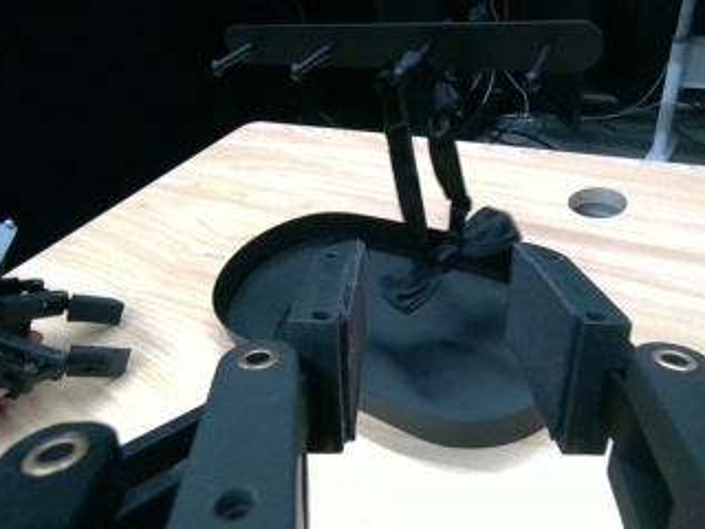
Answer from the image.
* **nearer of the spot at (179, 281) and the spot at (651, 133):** spot at (179, 281)
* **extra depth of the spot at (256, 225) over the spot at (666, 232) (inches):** 6.2
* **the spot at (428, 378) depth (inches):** 12.2
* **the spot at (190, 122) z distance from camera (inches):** 51.8
